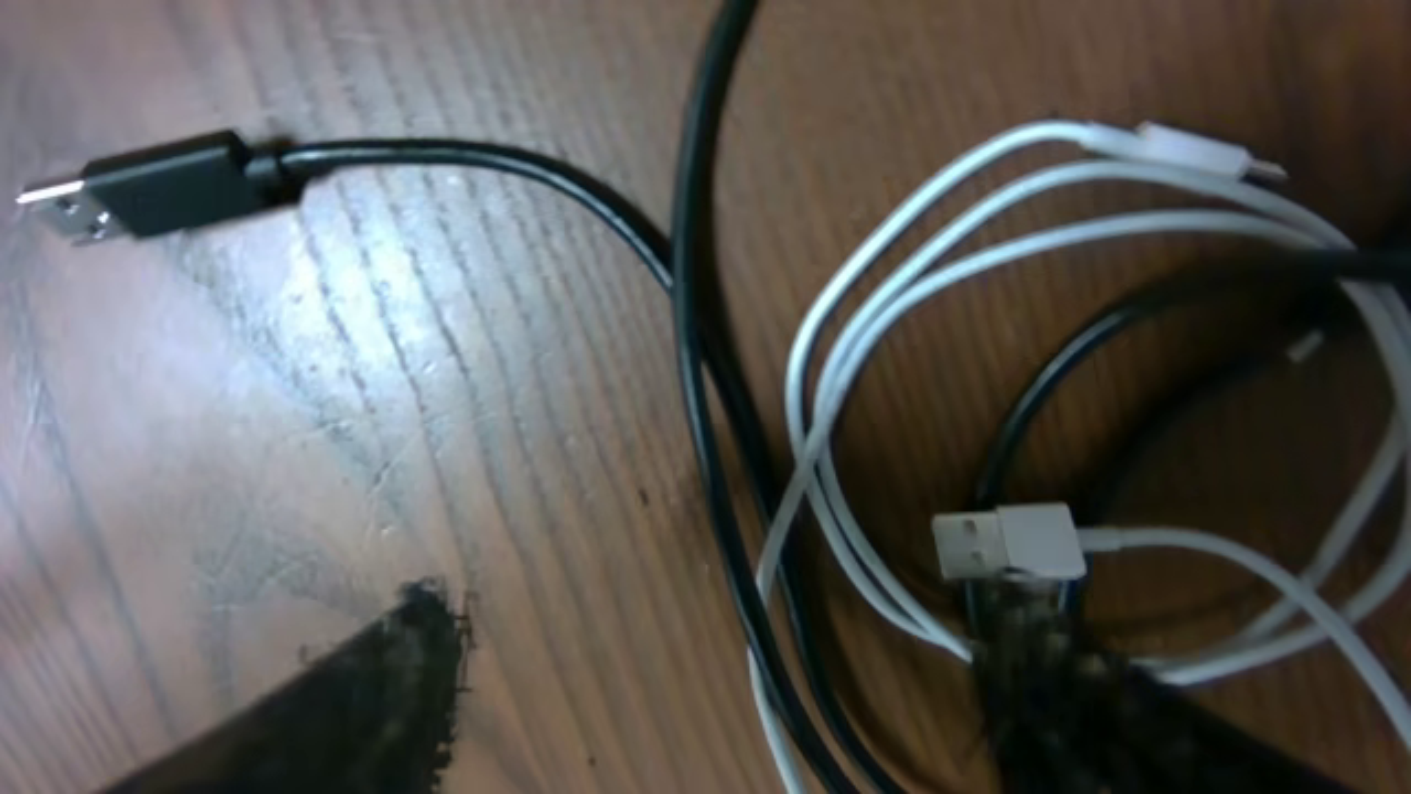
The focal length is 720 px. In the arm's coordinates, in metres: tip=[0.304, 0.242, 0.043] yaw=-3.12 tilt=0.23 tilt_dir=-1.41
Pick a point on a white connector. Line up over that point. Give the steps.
White connector: pixel (1017, 539)
Where the gripper would land: (707, 525)
Gap right in the picture: about 0.059 m
Gap up in the picture: about 0.000 m
Picture right, in the arm's axes = (cos(yaw), sin(yaw)) = (cos(-3.12), sin(-3.12)) = (-1.000, -0.022)
Picture up, in the arm's axes = (-sin(yaw), cos(yaw)) = (0.022, -1.000)
Move = gap right * picture right + gap up * picture up = 0.059 * (-1.000, -0.022) + 0.000 * (0.022, -1.000) = (-0.059, -0.001) m
New position = tip + move = (0.304, 0.242) + (-0.059, -0.001) = (0.245, 0.241) m
Length of the move = sqrt((-0.059)^2 + (-0.001)^2) = 0.059 m
Lined up already (within 0.02 m)? 0.059 >= 0.02, so no
